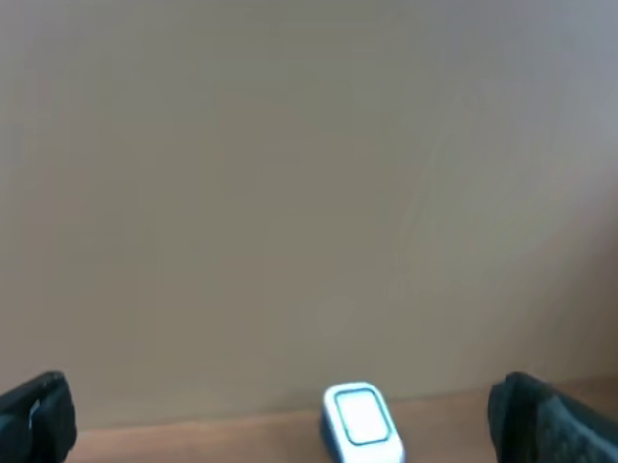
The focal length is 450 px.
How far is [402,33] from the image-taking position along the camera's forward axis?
0.523 meters

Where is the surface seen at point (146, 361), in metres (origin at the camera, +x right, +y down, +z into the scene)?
(-0.226, 0.181, 0.605)

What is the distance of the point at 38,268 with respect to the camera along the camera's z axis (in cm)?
50.8

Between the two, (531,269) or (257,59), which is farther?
(531,269)

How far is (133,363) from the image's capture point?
0.600m

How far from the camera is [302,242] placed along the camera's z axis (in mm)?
597

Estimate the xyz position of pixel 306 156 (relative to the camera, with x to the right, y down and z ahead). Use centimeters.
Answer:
(-0.3, -9.2, 54.9)

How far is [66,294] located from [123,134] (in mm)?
215

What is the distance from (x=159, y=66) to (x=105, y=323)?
1.078ft

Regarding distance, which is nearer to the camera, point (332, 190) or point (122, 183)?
point (122, 183)

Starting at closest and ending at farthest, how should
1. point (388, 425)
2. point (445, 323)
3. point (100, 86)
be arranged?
point (100, 86), point (388, 425), point (445, 323)

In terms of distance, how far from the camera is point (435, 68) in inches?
21.73

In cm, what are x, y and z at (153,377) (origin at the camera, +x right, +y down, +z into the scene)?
(-22.1, 20.9, 61.8)

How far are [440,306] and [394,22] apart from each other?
43.1 centimetres

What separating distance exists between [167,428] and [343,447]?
0.877 feet

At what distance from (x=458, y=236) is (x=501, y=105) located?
0.192 meters

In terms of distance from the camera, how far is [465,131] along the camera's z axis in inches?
23.65

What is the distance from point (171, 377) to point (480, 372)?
0.548 metres

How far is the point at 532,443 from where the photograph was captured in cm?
8.5

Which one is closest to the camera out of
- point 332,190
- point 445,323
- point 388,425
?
point 332,190

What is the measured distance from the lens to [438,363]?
777 millimetres

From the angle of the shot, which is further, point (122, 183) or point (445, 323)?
point (445, 323)

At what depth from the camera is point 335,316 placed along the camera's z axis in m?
0.667
